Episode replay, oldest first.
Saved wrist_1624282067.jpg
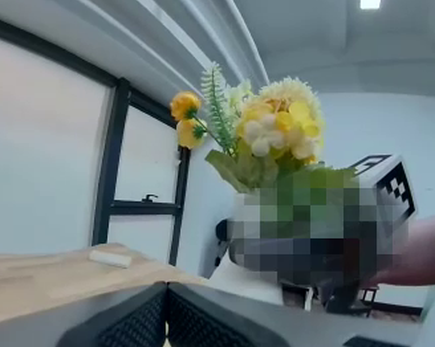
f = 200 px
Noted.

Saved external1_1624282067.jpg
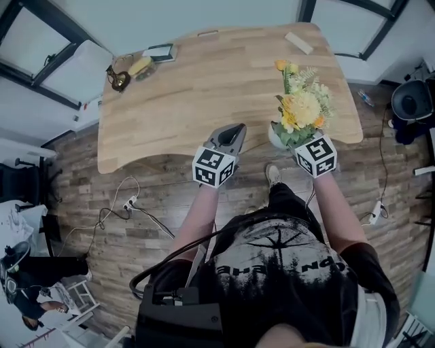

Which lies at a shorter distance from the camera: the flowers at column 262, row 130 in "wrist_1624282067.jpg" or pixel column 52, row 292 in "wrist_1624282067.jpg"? The flowers at column 262, row 130 in "wrist_1624282067.jpg" is closer.
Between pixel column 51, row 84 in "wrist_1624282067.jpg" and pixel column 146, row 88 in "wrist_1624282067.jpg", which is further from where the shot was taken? Farther: pixel column 146, row 88 in "wrist_1624282067.jpg"
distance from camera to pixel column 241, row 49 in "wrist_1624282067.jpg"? 1.176m from the camera.
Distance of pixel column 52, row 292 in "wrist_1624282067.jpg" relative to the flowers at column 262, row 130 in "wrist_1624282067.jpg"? It comes to 0.580m.
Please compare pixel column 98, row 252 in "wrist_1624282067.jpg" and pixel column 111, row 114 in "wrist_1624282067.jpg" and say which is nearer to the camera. That would be pixel column 98, row 252 in "wrist_1624282067.jpg".
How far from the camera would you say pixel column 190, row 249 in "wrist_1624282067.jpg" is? Approximately 1.792m.
